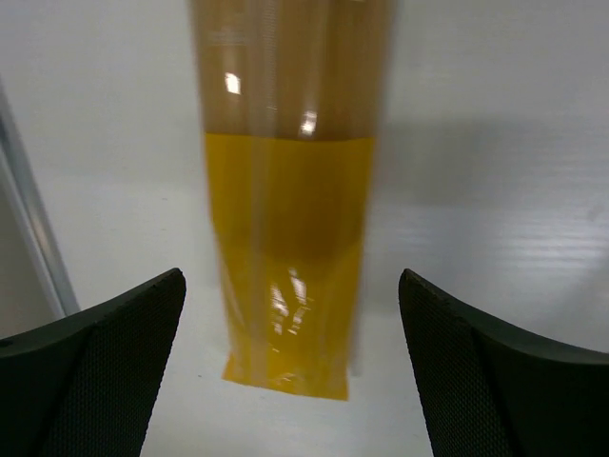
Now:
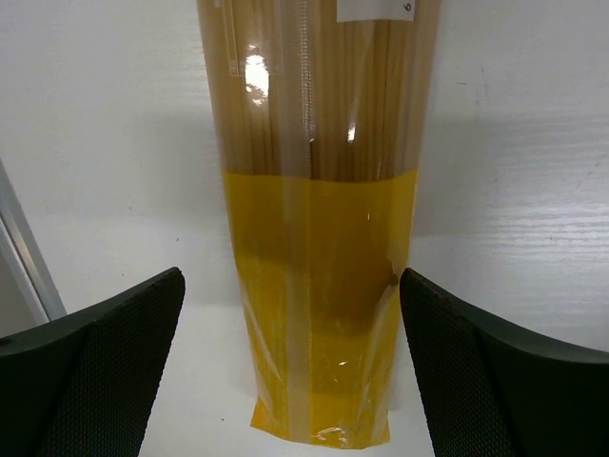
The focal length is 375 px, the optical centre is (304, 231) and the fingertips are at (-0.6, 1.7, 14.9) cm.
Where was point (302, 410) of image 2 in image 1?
[260, 356]
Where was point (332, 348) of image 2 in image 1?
[289, 300]
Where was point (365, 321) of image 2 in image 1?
[321, 274]
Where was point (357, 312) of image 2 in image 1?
[312, 267]
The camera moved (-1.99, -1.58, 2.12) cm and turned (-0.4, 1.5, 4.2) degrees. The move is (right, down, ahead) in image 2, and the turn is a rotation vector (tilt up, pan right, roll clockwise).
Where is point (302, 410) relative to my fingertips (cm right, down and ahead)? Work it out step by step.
In image 1: (260, 356)
Lens distortion: small
Corrected for the turn = (260, 356) rotated by (0.4, -1.5, -4.2) degrees = (259, 357)
Disparity in y = 357 - 410 = -53 px
Pixels from centre = 357 - 231 = 126 px
Depth = (focal length * move down - pixels from centre * move ahead) / disparity = (375 * (-1.58) - 126 * 2.12) / (-53) = (-592.5 - 267.12) / (-53) = -859.62 / (-53) = 16.2 cm
Right of the camera = (x - centre x) * depth / focal length = (302 - 304) * 16.2 / 375 = -0.1 cm
Down from the camera = (y - centre y) * depth / focal length = (410 - 231) * 16.2 / 375 = 7.7 cm
From the fingertips = (right, down, depth) - fingertips = (-0.1, 7.7, 16.2) - (-0.6, 1.7, 14.9) = (0.5, 6.0, 1.3) cm
Would closing now pinch that exact spot? no
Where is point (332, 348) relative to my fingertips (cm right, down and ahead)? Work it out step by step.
In image 1: (289, 300)
Lens distortion: small
Corrected for the turn = (289, 300) rotated by (0.4, -1.5, -4.2) degrees = (284, 299)
Disparity in y = 299 - 348 = -49 px
Pixels from centre = 299 - 231 = 68 px
Depth = (focal length * move down - pixels from centre * move ahead) / disparity = (375 * (-1.58) - 68 * 2.12) / (-49) = (-592.5 - 144.16) / (-49) = -736.66 / (-49) = 15.0 cm
Right of the camera = (x - centre x) * depth / focal length = (332 - 304) * 15.0 / 375 = 1.1 cm
Down from the camera = (y - centre y) * depth / focal length = (348 - 231) * 15.0 / 375 = 4.7 cm
From the fingertips = (right, down, depth) - fingertips = (1.1, 4.7, 15.0) - (-0.6, 1.7, 14.9) = (1.7, 3.0, 0.1) cm
Would closing now pinch that exact spot? no
